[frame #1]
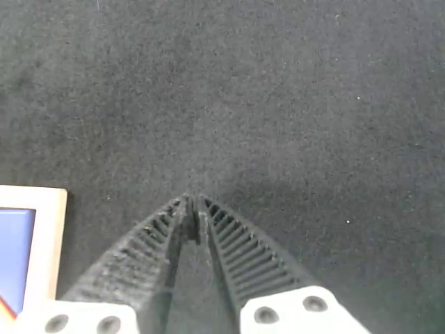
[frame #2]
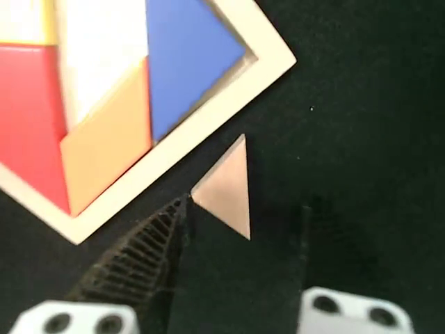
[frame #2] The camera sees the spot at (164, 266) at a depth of 92 mm.
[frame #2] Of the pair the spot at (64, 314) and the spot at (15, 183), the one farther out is the spot at (15, 183).
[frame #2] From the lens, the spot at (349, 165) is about 141 mm away.
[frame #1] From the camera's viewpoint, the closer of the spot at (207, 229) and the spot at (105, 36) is the spot at (207, 229).
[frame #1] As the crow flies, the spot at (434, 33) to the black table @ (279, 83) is 88 mm.
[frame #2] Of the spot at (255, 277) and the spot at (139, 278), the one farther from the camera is the spot at (255, 277).
